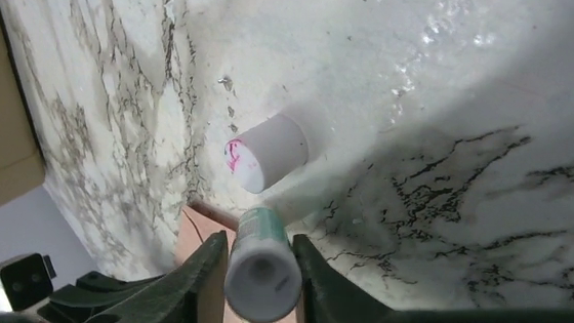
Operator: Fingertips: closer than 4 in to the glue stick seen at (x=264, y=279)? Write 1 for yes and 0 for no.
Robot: 1
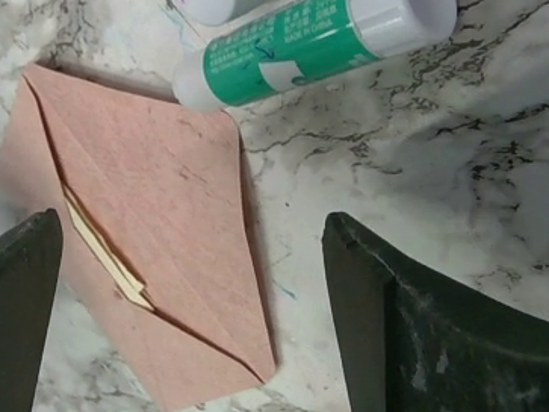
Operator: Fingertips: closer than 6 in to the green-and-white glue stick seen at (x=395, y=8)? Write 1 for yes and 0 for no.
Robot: 1
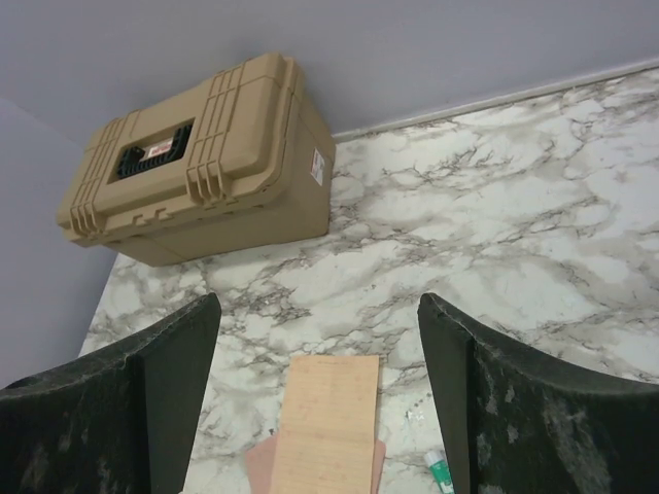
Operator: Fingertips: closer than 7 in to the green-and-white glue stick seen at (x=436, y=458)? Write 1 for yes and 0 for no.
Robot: 0
